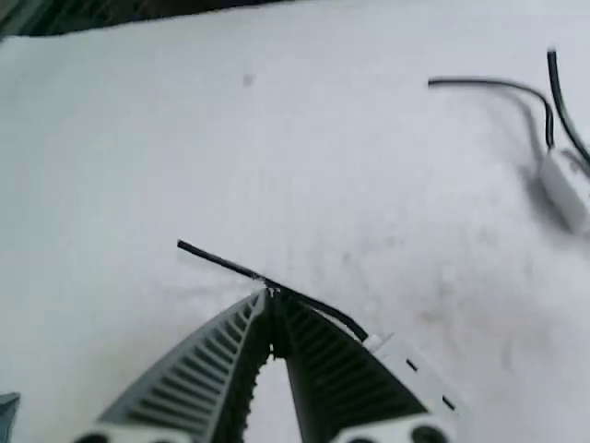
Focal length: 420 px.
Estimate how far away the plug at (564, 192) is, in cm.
25.7
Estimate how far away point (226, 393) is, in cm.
8.5
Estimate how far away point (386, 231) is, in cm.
26.5
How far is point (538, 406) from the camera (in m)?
0.20
